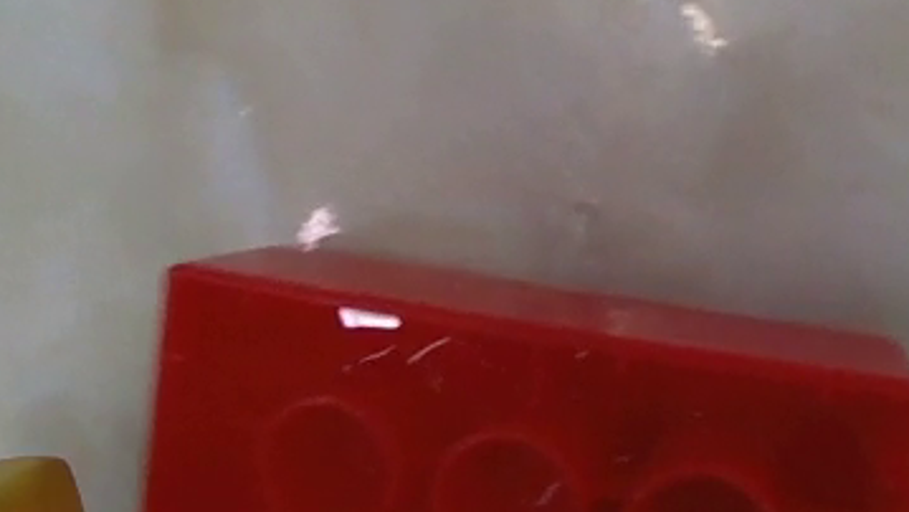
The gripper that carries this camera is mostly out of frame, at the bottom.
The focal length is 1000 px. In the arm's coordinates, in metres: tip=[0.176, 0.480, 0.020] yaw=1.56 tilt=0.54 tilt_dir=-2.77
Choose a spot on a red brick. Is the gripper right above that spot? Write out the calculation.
Red brick: pixel (512, 452)
Where the gripper would land: (569, 509)
Gap right in the image ~ -0.002 m
Gap up in the image ~ 0.008 m
Image right, in the arm's axes = (cos(yaw), sin(yaw)) = (cos(1.56), sin(1.56)) = (0.011, 1.000)
Image up, in the arm's axes = (-sin(yaw), cos(yaw)) = (-1.000, 0.011)
Move = gap right * image right + gap up * image up = -0.002 * (0.011, 1.000) + 0.008 * (-1.000, 0.011) = (-0.008, -0.002) m
New position = tip + move = (0.176, 0.480) + (-0.008, -0.002) = (0.168, 0.478) m
Length of the move = sqrt((-0.008)**2 + (-0.002)**2) = 0.008 m
Lined up (within 0.02 m)? 0.008 < 0.02, so yes
